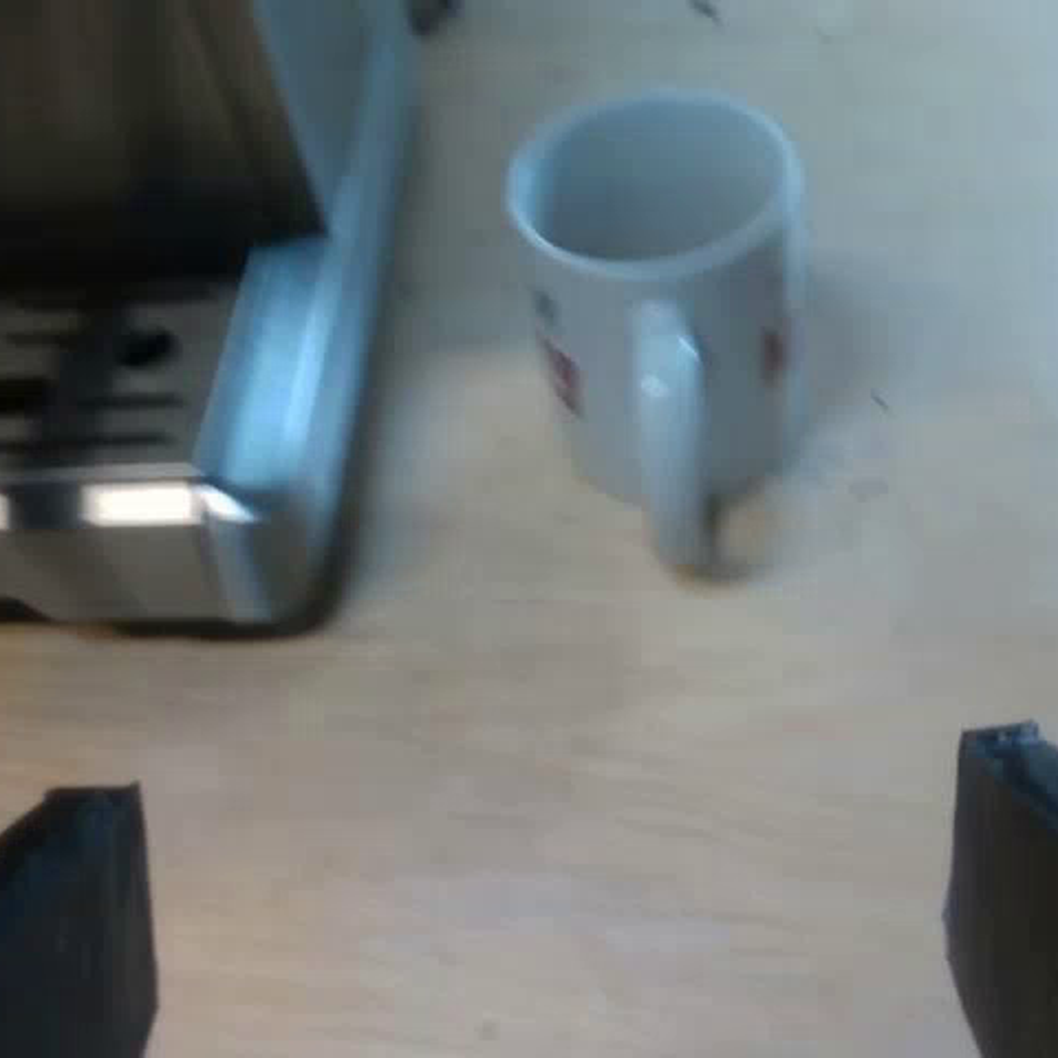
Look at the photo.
the mug est. width: 7.7 cm.
range to the mug: 36.1 cm.
